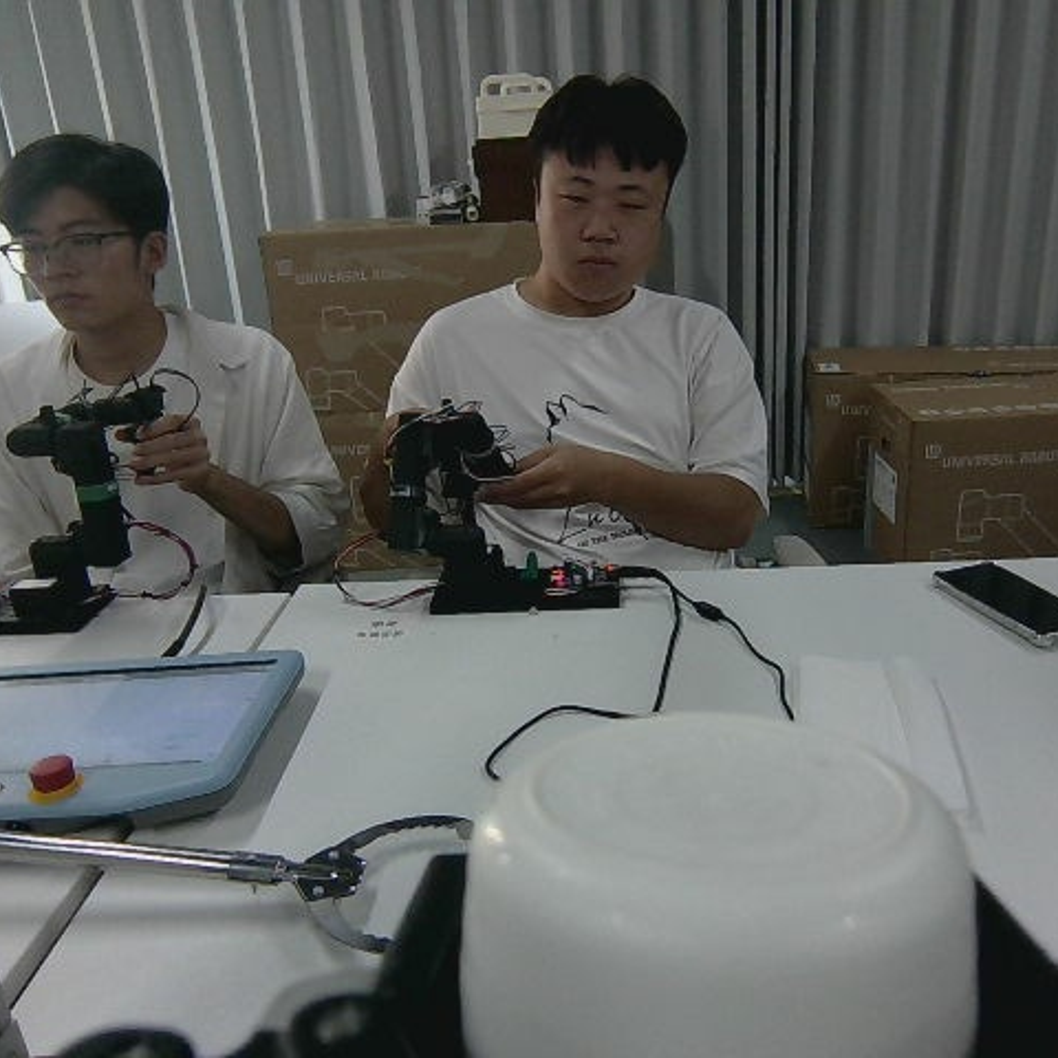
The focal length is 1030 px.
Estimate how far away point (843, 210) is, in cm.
320.6
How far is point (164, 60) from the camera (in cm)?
296.0
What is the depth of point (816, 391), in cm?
308.2
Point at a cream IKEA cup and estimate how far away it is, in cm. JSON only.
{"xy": [697, 882], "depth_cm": 10.3}
